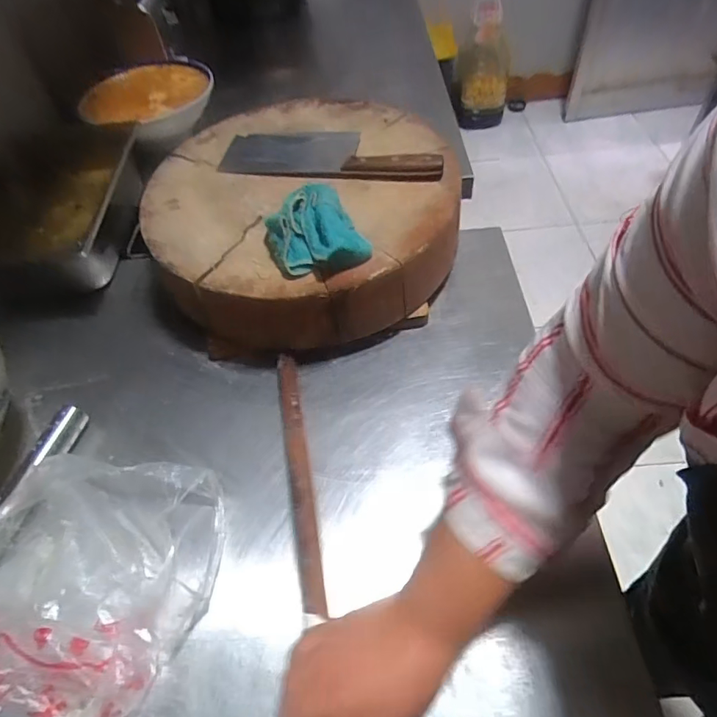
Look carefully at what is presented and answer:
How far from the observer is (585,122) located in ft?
7.113

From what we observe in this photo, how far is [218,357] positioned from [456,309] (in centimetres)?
31.1

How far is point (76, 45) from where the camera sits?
857 millimetres

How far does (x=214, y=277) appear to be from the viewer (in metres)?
0.534

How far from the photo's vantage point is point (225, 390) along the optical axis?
582 mm

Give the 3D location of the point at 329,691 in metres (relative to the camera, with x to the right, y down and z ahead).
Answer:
(-0.020, 0.224, 0.325)

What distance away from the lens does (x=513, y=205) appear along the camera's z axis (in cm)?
188.6

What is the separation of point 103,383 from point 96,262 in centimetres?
18.8

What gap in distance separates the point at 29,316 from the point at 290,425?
1.348ft

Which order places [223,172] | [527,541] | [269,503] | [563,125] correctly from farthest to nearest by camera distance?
[563,125]
[223,172]
[269,503]
[527,541]

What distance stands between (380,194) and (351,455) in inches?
12.74

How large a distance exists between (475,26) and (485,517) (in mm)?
2348

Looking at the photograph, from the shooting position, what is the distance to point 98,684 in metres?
0.383

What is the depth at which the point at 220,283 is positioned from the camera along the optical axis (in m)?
0.528

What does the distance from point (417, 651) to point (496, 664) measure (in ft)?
0.407

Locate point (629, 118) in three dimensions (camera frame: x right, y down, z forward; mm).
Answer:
(1183, -1048, 2110)

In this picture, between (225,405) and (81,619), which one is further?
(225,405)

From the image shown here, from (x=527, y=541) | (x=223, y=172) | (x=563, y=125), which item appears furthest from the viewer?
(x=563, y=125)

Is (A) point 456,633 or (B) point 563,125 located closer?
(A) point 456,633

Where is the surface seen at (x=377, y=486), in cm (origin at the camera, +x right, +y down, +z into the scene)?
(2.0, 13.0, 49.0)

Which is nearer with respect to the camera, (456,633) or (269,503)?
(456,633)

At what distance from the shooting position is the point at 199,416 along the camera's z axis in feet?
1.835

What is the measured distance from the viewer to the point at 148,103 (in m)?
0.878
